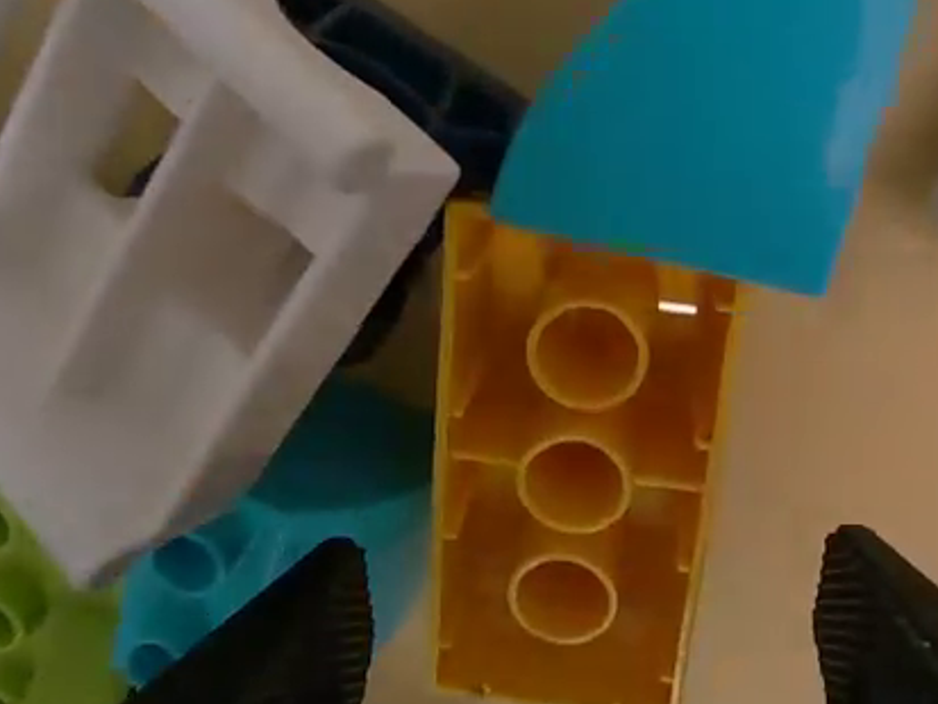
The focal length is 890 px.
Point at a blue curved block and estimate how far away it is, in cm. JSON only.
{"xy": [709, 114], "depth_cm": 7.7}
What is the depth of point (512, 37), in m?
0.11
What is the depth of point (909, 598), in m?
0.07
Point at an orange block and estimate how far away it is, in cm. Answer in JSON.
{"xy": [573, 484], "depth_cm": 10.5}
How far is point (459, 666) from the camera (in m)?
0.11
